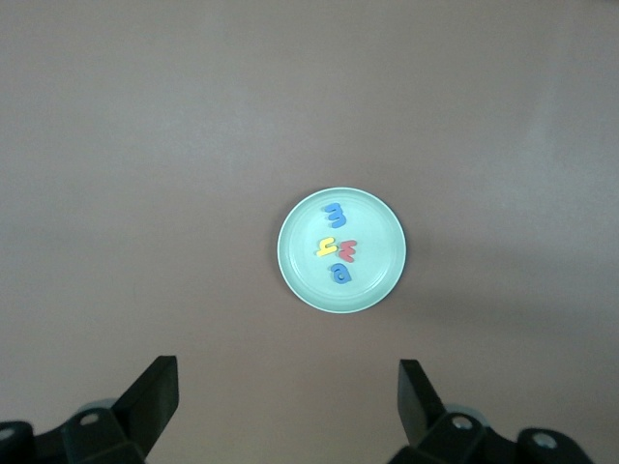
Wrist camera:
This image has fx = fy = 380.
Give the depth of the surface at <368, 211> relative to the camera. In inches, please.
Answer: Its depth is about 23.3 inches.
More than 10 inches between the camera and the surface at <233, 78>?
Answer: yes
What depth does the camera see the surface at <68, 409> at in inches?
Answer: I'd estimate 26.4 inches.
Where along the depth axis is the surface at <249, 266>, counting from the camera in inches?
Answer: About 24.5 inches from the camera.
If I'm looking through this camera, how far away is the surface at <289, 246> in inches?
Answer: Its depth is about 23.8 inches.
